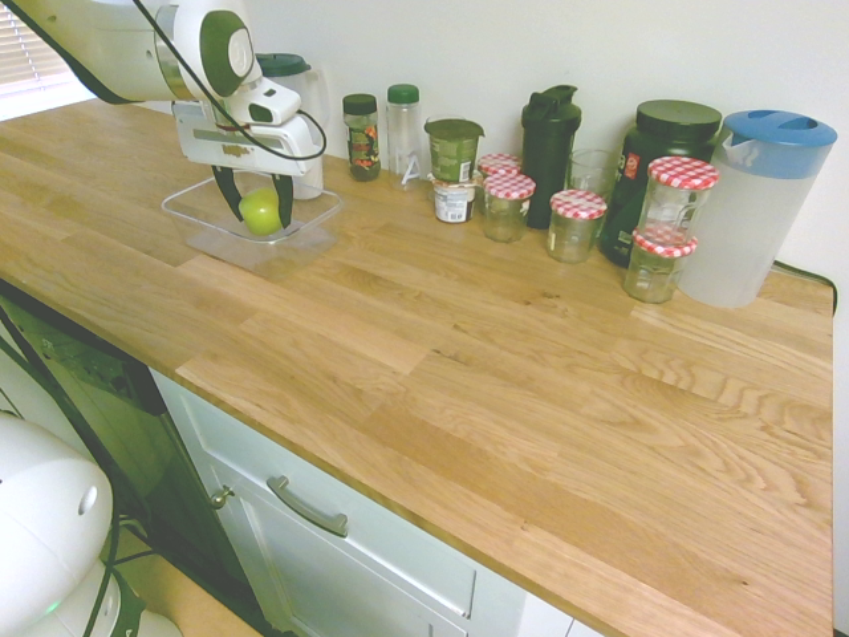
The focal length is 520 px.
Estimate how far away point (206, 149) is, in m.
0.745
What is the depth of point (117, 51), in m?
0.536
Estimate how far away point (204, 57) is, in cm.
54.0
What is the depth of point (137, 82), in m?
0.558
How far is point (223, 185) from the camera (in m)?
0.790
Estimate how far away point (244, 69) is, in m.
0.596
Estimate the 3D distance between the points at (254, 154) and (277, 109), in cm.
9.3
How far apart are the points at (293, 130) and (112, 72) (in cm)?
21.0
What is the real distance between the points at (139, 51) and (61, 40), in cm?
6.7
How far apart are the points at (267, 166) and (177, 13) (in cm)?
22.8
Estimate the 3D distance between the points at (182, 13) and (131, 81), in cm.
9.1
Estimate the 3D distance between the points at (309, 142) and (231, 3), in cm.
18.3
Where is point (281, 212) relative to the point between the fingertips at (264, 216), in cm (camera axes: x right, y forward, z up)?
3.5, -3.0, 0.0
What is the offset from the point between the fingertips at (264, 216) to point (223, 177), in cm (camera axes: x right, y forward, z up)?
-4.8, -4.5, 5.1
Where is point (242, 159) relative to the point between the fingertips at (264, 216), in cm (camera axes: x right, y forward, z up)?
-0.6, -8.5, 6.5
